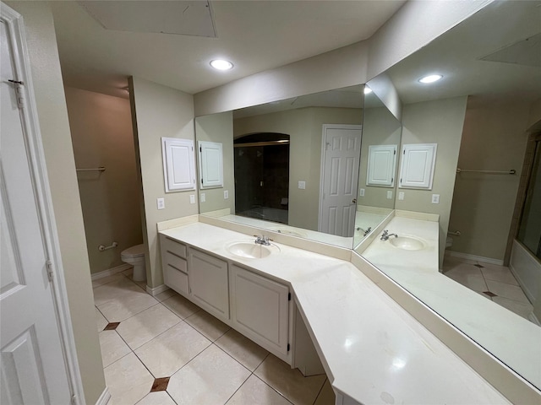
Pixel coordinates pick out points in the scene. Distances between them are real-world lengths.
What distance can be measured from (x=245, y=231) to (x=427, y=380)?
1744 mm

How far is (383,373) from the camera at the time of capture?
2.40ft

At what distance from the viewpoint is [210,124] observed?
2438mm

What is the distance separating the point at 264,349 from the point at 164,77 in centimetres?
259

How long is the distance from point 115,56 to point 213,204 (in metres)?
1.61

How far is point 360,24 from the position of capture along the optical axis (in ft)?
3.82

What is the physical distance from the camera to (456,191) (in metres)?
0.97

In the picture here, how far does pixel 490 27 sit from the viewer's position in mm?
713

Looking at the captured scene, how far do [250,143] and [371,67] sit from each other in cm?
131

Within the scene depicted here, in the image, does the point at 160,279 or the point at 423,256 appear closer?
the point at 423,256

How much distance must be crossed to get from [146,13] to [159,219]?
5.86 feet

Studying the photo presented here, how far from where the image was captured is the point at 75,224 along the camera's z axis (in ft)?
3.62

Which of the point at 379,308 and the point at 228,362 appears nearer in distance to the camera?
the point at 379,308

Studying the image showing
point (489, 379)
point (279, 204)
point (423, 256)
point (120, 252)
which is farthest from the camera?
point (120, 252)

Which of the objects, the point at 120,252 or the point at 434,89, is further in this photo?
the point at 120,252

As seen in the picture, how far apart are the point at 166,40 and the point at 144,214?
1.60m

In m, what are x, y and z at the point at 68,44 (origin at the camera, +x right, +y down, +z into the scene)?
(-1.36, -1.07, 1.38)

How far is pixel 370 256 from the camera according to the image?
1.46 metres

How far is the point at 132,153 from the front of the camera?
2.92m

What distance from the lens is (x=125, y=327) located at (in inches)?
75.2

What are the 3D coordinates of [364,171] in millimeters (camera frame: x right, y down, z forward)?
(719, -235, 1566)

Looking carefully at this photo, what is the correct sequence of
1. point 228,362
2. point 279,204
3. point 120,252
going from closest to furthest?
point 228,362 → point 279,204 → point 120,252

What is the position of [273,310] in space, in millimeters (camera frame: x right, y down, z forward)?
(21, 758, 1433)
